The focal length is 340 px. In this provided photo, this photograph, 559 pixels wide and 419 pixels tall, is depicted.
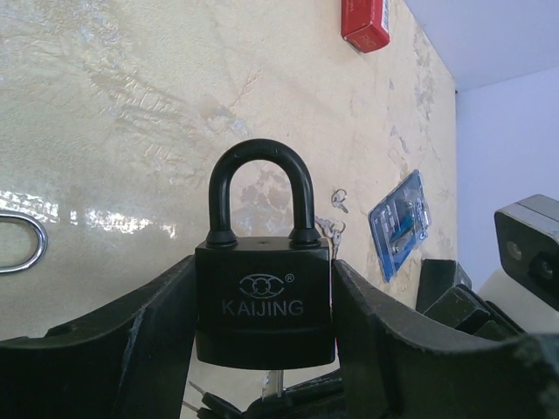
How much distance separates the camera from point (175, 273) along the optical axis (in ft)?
0.401

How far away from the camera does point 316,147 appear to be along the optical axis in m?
0.357

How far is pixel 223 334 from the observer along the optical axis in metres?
0.128

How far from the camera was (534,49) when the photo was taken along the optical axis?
0.668 meters

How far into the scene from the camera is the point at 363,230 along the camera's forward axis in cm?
42.2

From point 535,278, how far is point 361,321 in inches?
4.49

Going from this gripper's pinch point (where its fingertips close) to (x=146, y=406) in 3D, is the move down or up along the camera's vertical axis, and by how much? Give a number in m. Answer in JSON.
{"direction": "down", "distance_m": 0.027}

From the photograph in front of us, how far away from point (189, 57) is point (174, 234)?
0.422 feet

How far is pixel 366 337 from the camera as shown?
0.302ft

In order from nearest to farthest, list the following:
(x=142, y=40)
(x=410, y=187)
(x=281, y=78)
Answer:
(x=142, y=40) < (x=281, y=78) < (x=410, y=187)

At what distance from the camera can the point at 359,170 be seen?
0.423 metres

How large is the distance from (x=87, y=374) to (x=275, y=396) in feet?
0.378

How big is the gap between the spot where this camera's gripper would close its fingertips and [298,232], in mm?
25

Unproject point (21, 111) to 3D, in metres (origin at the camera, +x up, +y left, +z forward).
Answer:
(0.051, 0.132, 0.169)

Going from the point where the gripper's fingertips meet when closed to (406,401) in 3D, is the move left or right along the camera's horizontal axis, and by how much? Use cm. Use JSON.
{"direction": "right", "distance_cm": 3.2}

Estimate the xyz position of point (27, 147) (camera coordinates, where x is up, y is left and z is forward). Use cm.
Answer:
(3.3, 13.0, 17.0)

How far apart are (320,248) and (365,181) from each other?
12.66 inches

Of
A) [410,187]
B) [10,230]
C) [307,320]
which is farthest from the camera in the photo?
[410,187]

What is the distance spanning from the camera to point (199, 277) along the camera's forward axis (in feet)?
0.422

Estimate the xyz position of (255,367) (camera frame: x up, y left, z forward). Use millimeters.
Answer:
(-58, 11, 127)

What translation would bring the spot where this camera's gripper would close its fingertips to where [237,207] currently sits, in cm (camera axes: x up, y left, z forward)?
(2.8, 3.0, 12.3)

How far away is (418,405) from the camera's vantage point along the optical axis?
0.197ft

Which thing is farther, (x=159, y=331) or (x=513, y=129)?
(x=513, y=129)

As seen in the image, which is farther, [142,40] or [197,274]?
[142,40]

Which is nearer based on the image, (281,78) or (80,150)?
(80,150)

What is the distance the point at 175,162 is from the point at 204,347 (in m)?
0.140

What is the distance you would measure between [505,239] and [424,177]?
1.488 feet
